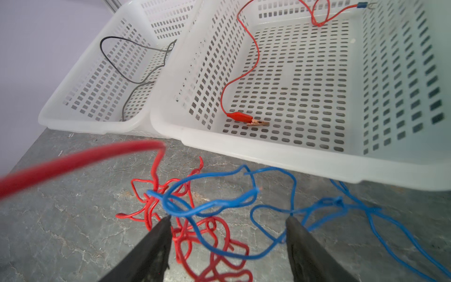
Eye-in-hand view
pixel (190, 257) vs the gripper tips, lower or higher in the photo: lower
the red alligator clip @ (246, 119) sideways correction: 0.03 m to the right
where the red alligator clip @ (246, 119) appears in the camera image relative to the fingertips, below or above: above
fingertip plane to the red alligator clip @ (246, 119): 0.17 m
